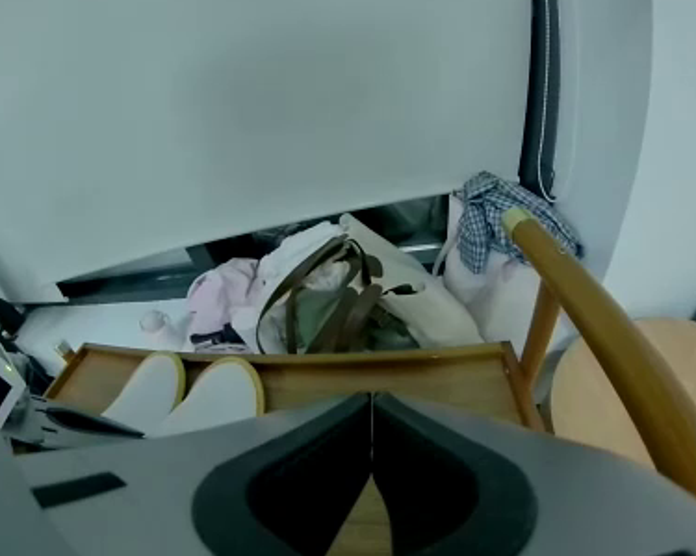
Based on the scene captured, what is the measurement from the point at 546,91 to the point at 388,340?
0.623m

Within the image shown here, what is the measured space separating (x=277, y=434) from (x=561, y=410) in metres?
0.502

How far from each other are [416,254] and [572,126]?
507mm

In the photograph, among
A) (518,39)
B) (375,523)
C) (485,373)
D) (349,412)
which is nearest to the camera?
(349,412)

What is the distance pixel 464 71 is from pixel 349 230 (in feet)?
1.318

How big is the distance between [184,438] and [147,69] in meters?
0.704

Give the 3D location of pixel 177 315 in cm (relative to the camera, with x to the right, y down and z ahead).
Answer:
(-57.6, 13.1, 88.4)

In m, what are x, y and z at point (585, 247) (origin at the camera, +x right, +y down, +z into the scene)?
(0.442, -0.054, 0.417)

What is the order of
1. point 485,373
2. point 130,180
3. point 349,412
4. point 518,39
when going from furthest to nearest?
point 130,180 > point 518,39 > point 485,373 > point 349,412

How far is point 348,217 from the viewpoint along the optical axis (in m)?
0.615

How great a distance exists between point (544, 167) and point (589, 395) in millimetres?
466

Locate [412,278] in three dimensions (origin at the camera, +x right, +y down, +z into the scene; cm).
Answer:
(12.9, 0.2, 54.8)

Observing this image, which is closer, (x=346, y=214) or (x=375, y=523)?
(x=375, y=523)

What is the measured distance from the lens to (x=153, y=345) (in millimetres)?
704

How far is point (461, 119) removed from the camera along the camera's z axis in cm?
50.5

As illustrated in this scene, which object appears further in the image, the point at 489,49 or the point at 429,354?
the point at 489,49

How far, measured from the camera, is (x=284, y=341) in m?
0.601

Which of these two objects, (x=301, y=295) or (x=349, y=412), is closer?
(x=349, y=412)

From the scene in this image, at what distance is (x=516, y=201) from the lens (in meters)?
0.445

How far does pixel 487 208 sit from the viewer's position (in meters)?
0.483

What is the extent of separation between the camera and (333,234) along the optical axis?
0.600 m

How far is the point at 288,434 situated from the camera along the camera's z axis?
0.077 m

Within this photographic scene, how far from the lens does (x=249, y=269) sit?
78.5 centimetres
